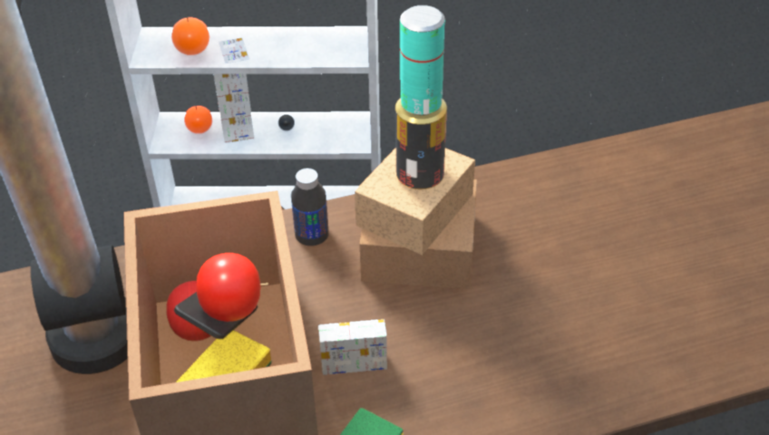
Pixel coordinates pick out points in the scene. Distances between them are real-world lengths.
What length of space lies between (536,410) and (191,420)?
434mm

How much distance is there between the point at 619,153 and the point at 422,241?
45.3 cm

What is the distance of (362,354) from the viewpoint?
1.33 metres

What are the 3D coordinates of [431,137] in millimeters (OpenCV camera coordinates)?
(60, -103, 1326)

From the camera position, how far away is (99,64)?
307.6 cm

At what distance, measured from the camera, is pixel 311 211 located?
147.2 cm

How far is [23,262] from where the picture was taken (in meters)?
2.50

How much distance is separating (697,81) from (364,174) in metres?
1.03

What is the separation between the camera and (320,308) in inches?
56.45

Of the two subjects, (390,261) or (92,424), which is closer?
(92,424)

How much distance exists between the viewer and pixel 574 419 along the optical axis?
4.258 feet

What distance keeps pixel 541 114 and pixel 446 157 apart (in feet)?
4.91

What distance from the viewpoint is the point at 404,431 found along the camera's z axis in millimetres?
1288

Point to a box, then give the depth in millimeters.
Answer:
(413,207), 1368 millimeters

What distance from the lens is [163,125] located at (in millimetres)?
2456

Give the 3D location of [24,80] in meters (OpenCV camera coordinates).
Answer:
(-0.354, -0.135, 1.016)

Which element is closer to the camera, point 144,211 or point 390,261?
point 144,211

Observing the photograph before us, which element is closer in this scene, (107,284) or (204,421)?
(204,421)
